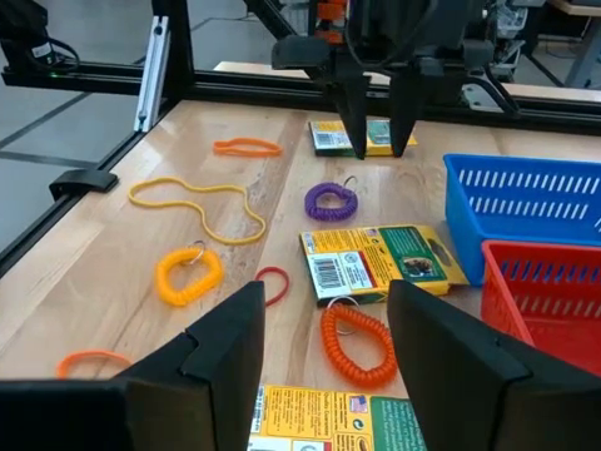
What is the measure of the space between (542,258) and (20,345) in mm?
334

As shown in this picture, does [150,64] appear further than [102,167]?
Yes

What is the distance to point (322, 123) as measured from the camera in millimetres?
504

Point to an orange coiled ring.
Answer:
(357,343)

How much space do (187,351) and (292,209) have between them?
1.020 feet

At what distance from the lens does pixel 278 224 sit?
0.35m

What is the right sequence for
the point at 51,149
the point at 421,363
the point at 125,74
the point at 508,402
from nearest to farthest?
the point at 508,402 < the point at 421,363 < the point at 125,74 < the point at 51,149

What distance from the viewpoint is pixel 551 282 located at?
27.1cm

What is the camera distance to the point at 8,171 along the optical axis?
1936 millimetres

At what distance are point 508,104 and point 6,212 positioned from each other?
1908mm

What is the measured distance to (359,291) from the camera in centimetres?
28.3

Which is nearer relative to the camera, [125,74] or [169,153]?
[169,153]

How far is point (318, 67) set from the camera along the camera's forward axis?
1.004 feet

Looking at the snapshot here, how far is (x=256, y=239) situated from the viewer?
33.8 centimetres

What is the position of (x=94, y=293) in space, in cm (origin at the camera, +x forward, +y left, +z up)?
(28.3, 14.7, -4.9)

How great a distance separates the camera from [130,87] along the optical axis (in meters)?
0.58

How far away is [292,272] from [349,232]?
6.0cm

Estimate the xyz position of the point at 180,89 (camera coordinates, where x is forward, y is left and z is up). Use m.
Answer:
(0.561, 0.168, 0.190)
